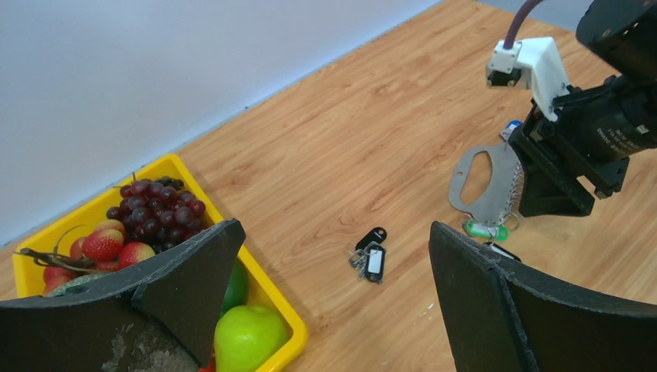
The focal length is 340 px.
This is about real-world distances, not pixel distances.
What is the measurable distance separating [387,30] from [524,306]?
79.6 centimetres

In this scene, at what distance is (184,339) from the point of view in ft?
0.320

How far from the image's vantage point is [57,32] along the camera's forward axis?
0.449 m

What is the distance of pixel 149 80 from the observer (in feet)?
1.805

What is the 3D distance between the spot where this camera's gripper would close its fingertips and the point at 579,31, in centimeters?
21.7

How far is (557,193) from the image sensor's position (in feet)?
1.036

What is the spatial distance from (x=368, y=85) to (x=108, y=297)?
624 millimetres

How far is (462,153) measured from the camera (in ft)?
1.637

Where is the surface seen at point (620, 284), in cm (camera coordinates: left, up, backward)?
(-30.5, -10.1, -35.3)

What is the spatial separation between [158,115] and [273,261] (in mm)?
359

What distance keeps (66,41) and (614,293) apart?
2.452 feet

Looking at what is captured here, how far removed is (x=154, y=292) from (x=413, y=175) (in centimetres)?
44.1

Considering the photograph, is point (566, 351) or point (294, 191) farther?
point (294, 191)

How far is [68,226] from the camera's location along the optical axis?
467 mm

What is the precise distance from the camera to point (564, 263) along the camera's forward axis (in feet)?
1.232

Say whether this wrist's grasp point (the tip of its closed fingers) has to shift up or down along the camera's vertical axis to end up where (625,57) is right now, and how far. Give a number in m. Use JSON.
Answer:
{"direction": "up", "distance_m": 0.098}

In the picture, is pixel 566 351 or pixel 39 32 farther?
pixel 39 32

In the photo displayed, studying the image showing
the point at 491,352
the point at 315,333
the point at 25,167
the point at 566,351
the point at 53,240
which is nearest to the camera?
the point at 566,351

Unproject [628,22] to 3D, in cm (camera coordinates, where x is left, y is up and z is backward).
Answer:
(-16.7, 9.5, -18.8)

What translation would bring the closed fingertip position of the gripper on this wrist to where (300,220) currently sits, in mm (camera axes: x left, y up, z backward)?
(47, -27, -327)

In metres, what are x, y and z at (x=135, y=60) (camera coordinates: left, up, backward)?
(0.314, 0.202, -0.521)

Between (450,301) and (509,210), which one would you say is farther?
(509,210)

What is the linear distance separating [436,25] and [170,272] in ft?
2.608

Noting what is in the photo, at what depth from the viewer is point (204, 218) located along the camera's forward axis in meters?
0.439

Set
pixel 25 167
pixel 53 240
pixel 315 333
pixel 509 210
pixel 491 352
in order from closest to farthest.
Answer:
pixel 491 352
pixel 315 333
pixel 509 210
pixel 53 240
pixel 25 167

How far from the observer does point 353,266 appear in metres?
0.416

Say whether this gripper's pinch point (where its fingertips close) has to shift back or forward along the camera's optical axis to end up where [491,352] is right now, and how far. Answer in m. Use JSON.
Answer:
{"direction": "back", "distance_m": 0.060}
